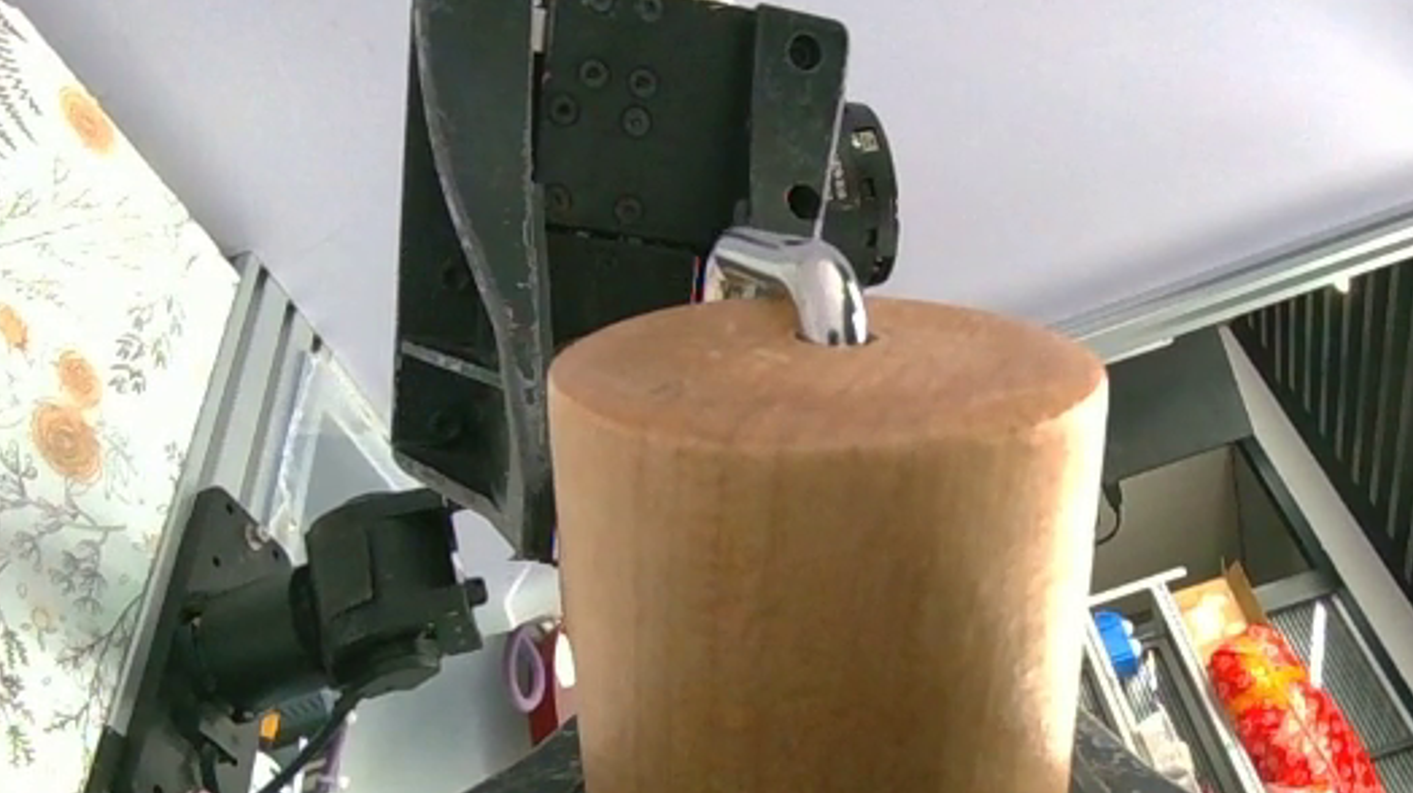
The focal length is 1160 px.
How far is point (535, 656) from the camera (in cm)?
90.8
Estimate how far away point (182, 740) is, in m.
0.536
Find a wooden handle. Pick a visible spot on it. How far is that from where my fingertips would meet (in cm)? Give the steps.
Where the fingertips would meet: pixel (846, 695), depth ≈ 14.9 cm
Wooden handle: pixel (829, 497), depth ≈ 6.7 cm
Ahead = object depth − fingertip depth = 6.7 − 14.9 = -8.2 cm
Right of the fingertips ≈ 0.0 cm
Down from the fingertips ≈ -2.2 cm
Distance = √(ahead² + right² + down²) = √((-8.2)² + 0.0² + (-2.2)²) = 8.5 cm
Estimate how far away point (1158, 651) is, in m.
4.304
